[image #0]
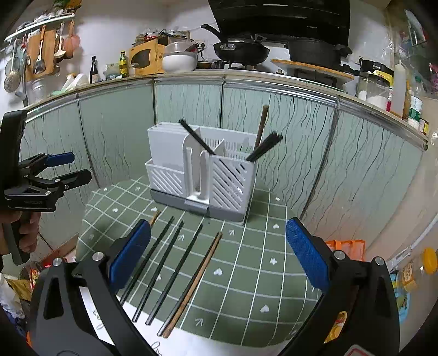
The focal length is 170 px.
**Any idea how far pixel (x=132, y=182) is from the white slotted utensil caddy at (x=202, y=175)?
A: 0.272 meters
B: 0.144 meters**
A: 0.272 meters

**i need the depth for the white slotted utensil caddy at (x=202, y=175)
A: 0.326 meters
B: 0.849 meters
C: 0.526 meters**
A: 0.326 meters

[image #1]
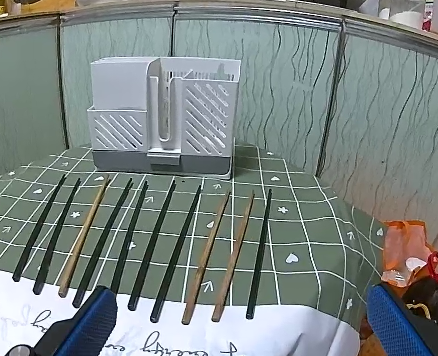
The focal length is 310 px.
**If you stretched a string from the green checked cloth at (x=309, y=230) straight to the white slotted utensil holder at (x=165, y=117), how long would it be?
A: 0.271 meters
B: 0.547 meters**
A: 0.271 meters

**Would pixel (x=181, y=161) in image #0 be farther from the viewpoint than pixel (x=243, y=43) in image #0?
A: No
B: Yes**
A: No

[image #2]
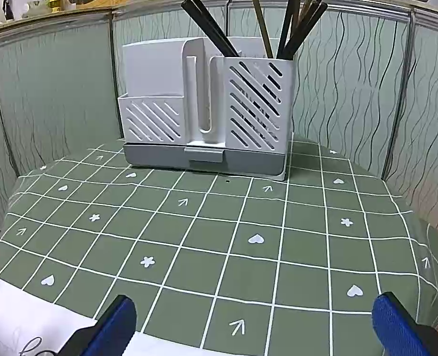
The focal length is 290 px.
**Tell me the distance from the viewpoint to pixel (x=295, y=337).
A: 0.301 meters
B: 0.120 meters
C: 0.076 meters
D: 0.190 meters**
D: 0.190 meters

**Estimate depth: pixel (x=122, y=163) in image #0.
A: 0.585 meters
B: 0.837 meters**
B: 0.837 meters

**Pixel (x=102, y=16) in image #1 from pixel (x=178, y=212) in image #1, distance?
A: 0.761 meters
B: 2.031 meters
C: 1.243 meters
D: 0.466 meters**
A: 0.761 meters

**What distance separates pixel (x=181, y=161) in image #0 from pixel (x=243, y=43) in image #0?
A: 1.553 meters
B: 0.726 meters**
B: 0.726 meters

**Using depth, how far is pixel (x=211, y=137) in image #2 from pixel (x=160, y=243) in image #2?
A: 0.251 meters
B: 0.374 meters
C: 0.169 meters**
C: 0.169 meters

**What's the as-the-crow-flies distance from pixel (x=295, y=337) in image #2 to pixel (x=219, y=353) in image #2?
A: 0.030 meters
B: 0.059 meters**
B: 0.059 meters

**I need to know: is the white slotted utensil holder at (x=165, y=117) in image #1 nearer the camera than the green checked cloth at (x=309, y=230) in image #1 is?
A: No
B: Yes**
A: No

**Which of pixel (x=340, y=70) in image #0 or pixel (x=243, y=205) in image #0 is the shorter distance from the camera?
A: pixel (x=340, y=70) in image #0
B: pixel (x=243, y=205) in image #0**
B: pixel (x=243, y=205) in image #0

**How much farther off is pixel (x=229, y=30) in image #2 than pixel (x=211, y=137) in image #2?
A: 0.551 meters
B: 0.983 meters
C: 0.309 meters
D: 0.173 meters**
C: 0.309 meters

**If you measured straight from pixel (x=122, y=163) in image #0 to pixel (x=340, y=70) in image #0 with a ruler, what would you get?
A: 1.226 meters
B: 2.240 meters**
A: 1.226 meters

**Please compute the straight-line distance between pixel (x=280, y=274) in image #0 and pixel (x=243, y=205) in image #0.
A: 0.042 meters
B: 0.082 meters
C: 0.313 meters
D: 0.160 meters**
D: 0.160 meters

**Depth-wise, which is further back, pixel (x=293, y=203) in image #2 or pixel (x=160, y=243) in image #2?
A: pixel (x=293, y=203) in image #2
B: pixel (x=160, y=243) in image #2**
A: pixel (x=293, y=203) in image #2

